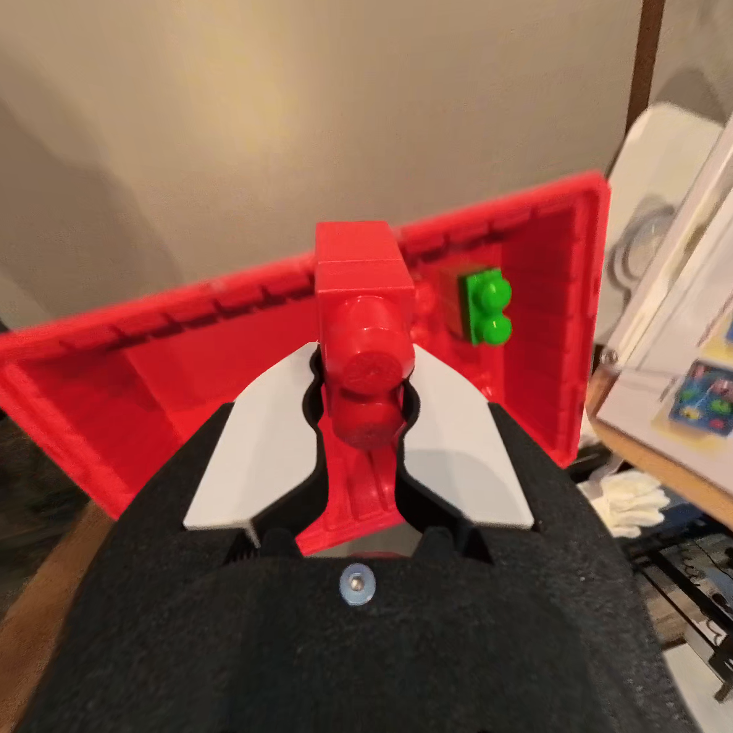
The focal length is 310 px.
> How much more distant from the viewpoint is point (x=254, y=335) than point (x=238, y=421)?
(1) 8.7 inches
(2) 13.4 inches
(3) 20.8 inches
(1)
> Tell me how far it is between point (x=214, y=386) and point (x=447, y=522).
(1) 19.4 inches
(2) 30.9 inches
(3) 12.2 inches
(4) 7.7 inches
(3)
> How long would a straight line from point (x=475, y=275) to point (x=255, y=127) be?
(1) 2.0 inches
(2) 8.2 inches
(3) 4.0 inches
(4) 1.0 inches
(2)
